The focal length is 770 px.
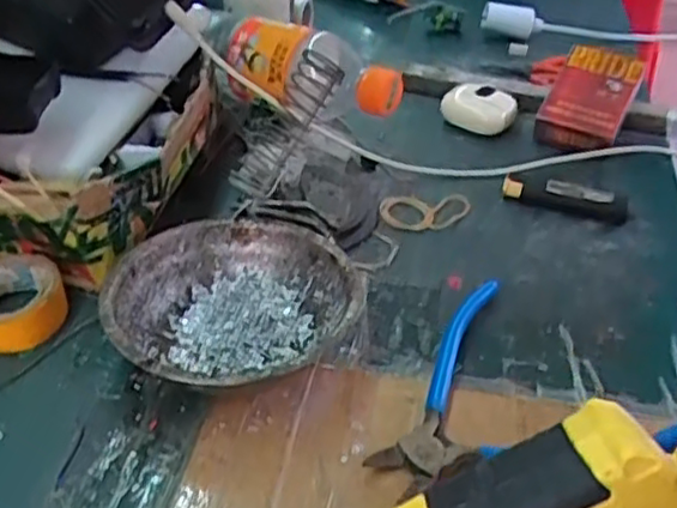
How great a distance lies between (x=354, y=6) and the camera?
0.800 m

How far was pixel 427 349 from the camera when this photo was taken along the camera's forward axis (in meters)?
0.422

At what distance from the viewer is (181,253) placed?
43.3cm

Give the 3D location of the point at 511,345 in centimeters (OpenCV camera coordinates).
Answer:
(9.4, 5.0, 42.4)

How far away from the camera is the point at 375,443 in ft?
1.209

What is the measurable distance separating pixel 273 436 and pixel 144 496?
0.066 m

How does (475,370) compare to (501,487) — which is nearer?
(501,487)

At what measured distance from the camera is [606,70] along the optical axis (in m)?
0.596

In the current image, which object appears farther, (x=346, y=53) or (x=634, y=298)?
(x=346, y=53)

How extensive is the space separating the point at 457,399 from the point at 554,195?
0.619 feet

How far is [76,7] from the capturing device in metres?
0.457

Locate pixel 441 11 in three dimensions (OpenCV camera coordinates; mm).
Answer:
(97, -229, 731)

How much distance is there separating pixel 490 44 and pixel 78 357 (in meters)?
0.497

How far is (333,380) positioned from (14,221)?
194 mm

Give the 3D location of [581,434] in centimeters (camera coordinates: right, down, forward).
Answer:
(6.3, 4.7, 20.1)

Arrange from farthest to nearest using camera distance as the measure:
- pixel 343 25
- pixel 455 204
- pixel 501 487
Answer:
pixel 343 25, pixel 455 204, pixel 501 487

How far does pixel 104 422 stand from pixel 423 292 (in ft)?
0.625

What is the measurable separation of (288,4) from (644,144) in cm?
29.7

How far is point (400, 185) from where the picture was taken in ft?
1.746

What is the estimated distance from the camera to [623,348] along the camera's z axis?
1.404 ft

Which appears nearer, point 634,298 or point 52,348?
point 52,348

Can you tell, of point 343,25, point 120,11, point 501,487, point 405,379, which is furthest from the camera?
point 343,25

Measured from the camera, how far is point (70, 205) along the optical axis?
1.357 feet
